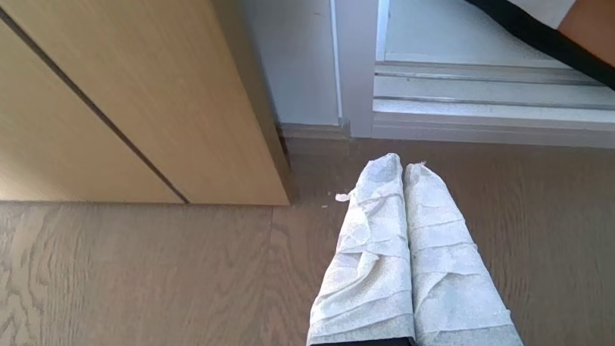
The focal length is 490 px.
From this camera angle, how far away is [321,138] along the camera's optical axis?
74.6 centimetres

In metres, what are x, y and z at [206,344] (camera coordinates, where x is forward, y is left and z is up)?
(0.682, 0.138, -0.239)

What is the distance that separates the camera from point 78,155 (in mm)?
592

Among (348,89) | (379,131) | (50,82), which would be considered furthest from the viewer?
(379,131)

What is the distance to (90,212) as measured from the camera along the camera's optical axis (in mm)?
762

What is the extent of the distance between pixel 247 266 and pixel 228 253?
0.035m

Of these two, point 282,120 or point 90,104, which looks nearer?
point 90,104

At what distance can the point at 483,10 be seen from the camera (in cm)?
71.3

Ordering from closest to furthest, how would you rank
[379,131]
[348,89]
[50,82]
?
[50,82] → [348,89] → [379,131]

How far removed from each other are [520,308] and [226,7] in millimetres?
561

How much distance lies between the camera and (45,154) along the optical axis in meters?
0.592

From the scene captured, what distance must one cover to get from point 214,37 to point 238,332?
0.446 m

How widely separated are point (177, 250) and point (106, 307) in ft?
0.406

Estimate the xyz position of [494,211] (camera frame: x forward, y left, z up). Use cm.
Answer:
(72.4, -28.7, -5.9)

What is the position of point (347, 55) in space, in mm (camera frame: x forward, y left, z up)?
(589, -49, 138)

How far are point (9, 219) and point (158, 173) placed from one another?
29.9cm

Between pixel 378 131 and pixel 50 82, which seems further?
pixel 378 131

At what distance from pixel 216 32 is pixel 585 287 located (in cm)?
61.5

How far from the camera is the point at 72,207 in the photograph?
2.528 ft

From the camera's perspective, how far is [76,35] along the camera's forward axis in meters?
0.391

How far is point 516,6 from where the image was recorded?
2.181ft

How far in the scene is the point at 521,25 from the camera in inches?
27.09

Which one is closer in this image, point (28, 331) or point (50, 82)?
point (50, 82)
